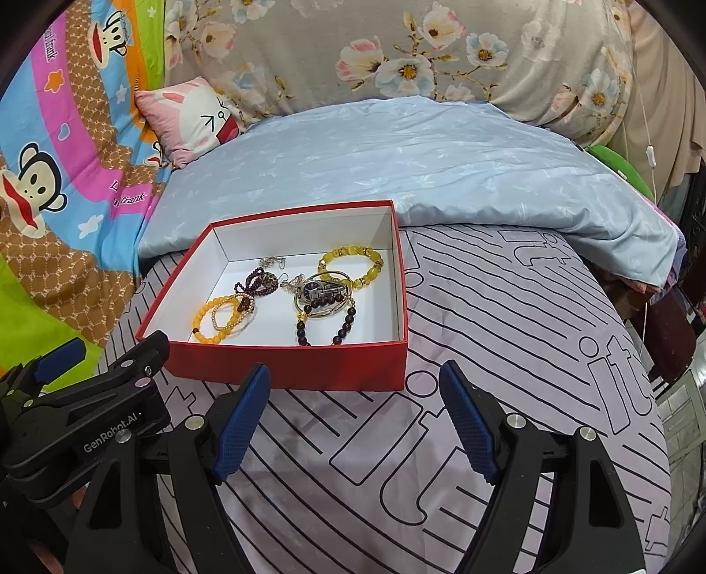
which farther the point at (464, 411) or the point at (406, 78) = point at (406, 78)
depth diff the point at (492, 187) - the point at (463, 398) (centimeters) = 27.5
Euclidean the point at (464, 411)–the point at (456, 334) (centimeters) = 15.9
Euclidean distance the point at (406, 78) to the point at (377, 332) (centimeters) = 101.6
